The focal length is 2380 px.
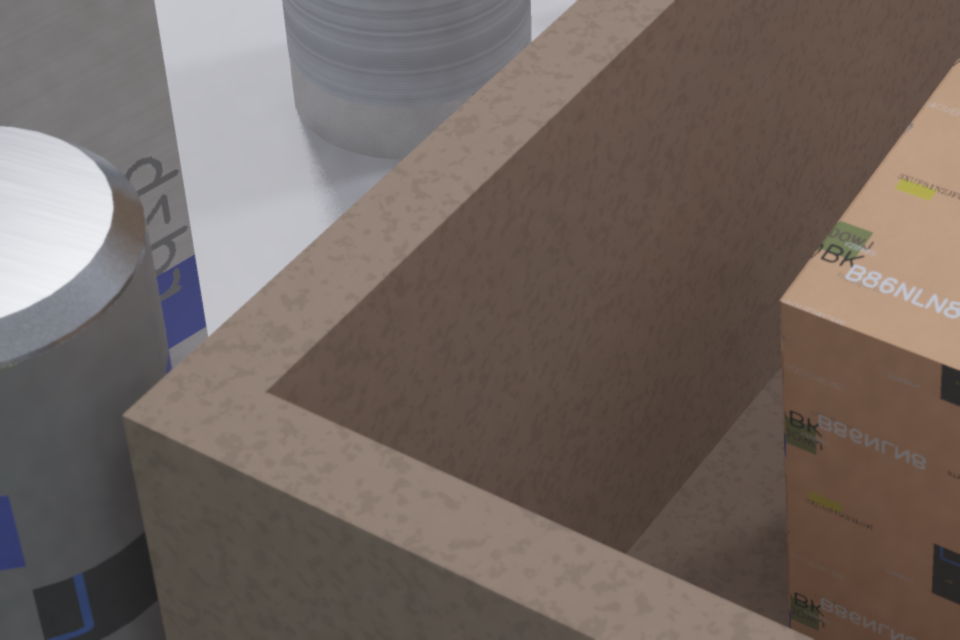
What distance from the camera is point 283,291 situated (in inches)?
13.23

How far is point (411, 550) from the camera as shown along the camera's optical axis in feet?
0.98

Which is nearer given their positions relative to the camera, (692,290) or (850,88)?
(692,290)

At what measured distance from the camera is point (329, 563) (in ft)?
1.02

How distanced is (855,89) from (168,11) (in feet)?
0.68

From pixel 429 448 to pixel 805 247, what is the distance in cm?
13.7

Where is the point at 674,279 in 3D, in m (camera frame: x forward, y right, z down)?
(0.427, 0.035, -0.007)

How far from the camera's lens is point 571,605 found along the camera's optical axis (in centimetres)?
29.0

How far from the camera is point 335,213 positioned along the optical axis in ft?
1.77

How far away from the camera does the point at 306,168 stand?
21.79 inches

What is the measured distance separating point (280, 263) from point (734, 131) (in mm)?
137

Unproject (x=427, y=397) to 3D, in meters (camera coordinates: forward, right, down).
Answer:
(0.361, -0.008, 0.012)

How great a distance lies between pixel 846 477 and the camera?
0.39 metres

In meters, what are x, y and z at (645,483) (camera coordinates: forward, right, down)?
(0.450, 0.031, 0.031)

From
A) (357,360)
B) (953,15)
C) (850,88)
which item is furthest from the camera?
(953,15)

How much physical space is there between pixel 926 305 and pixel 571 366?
0.07m

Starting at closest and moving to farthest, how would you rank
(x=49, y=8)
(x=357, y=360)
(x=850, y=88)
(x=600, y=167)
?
(x=357, y=360) → (x=600, y=167) → (x=49, y=8) → (x=850, y=88)

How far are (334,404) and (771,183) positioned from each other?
0.14 m

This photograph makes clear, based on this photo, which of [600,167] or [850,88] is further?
[850,88]

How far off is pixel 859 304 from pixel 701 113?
0.199 feet

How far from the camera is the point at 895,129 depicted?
50.0cm

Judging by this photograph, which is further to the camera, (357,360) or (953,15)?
(953,15)

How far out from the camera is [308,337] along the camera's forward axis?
328 millimetres
